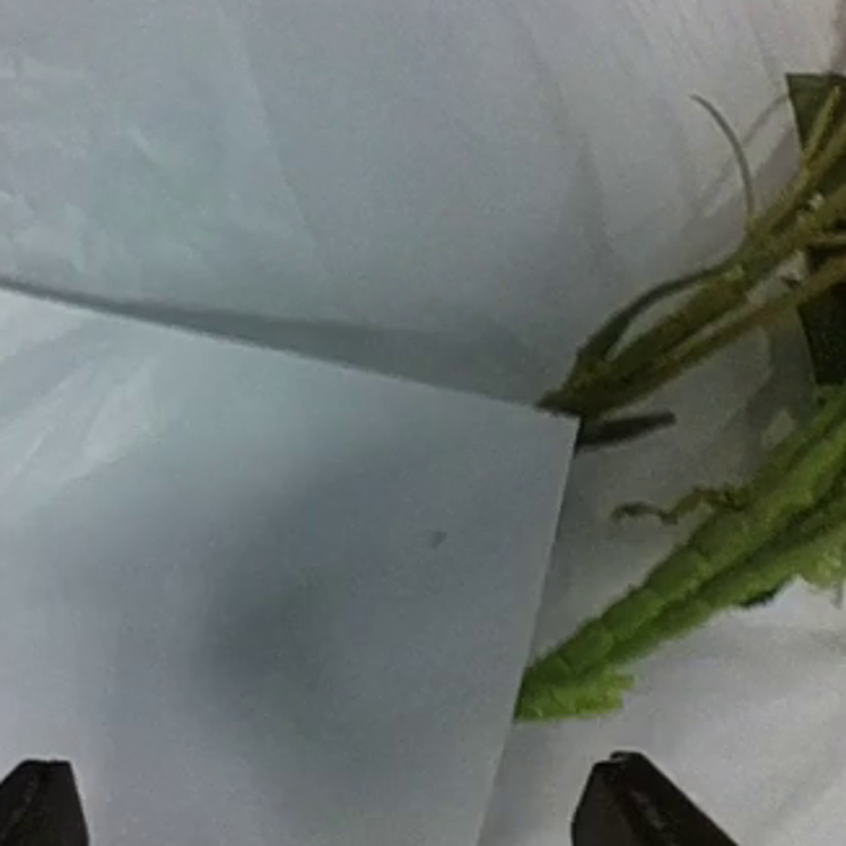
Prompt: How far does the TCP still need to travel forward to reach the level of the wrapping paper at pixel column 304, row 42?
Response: 0.080 metres

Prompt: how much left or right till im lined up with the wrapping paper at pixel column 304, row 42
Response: Left 0.006 metres

